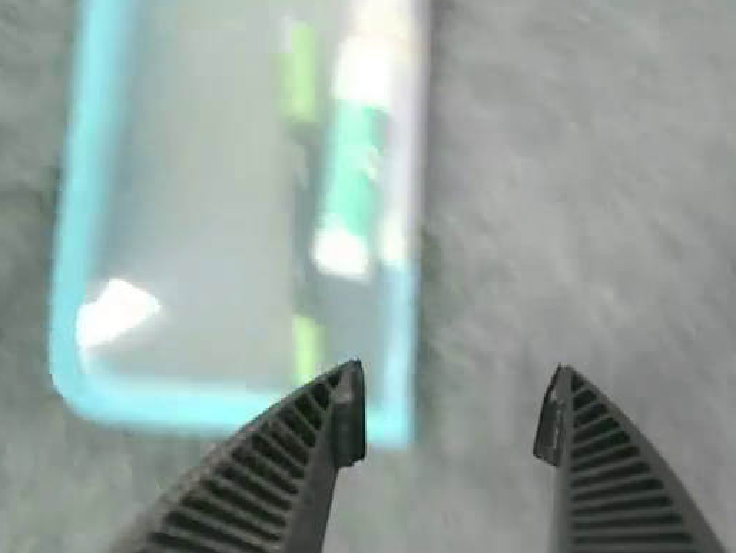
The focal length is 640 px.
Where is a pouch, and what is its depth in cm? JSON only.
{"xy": [206, 227], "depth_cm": 25.0}
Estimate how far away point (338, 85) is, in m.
0.27
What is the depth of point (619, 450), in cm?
10.4
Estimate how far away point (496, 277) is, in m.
0.27
